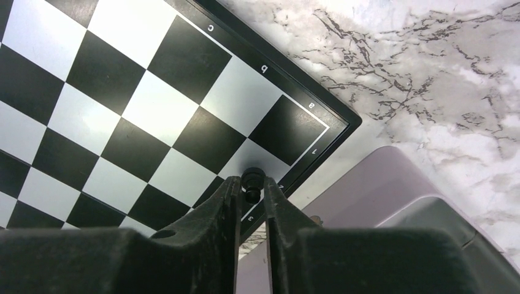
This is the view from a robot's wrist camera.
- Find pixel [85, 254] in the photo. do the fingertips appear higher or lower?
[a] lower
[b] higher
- [b] higher
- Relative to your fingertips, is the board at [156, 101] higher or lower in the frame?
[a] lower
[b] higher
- [b] higher
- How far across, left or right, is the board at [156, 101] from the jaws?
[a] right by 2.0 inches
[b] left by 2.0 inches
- [b] left by 2.0 inches
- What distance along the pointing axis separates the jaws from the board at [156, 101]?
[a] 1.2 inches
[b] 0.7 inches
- [a] 1.2 inches
